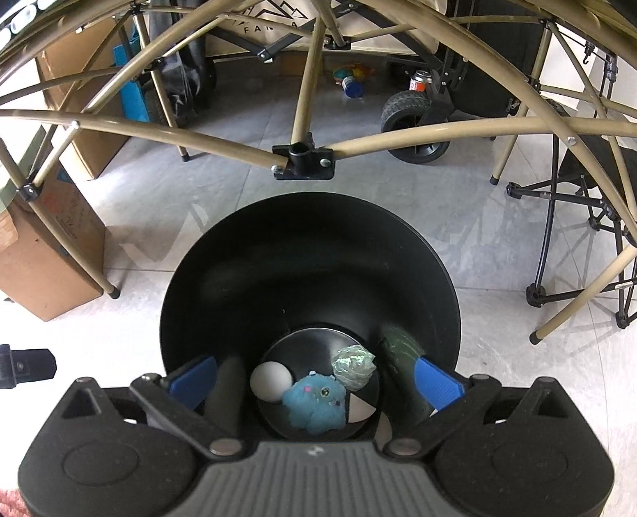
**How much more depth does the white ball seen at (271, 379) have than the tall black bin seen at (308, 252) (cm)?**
8.7 centimeters

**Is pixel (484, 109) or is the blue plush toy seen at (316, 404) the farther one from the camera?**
pixel (484, 109)

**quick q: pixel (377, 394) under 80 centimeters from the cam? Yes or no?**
yes

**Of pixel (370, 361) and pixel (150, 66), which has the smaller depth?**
pixel (370, 361)

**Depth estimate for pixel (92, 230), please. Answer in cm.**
54.5 centimeters

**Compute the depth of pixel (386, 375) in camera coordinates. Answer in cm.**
38.4 centimeters

